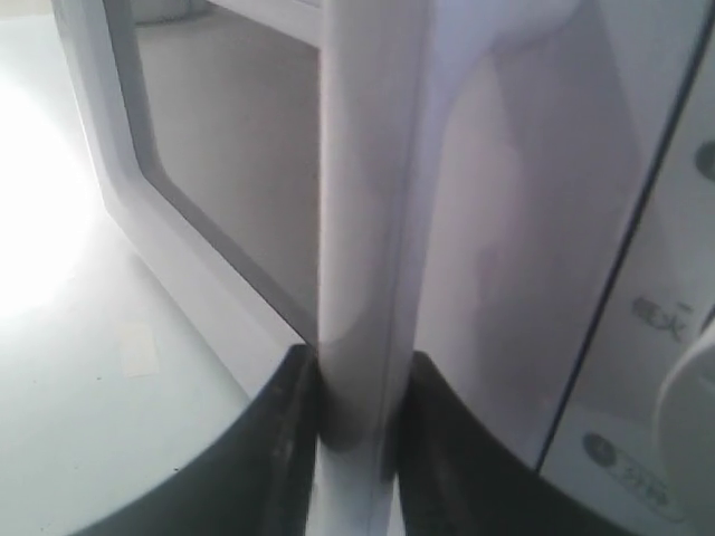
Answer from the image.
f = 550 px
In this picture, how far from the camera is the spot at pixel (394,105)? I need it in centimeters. 8.1
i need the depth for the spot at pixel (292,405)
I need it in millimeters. 89
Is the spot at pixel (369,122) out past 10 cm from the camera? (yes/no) no
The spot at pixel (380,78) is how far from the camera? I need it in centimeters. 8.0
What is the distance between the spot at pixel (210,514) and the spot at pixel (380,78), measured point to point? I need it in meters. 0.060
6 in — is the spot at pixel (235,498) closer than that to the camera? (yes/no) yes
